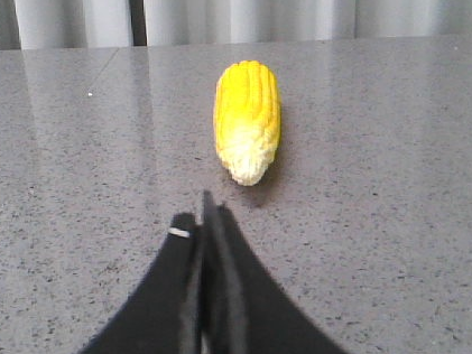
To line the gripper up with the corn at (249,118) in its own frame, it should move 3.2 cm right and 6.9 cm down.
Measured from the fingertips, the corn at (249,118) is 25.4 cm away.
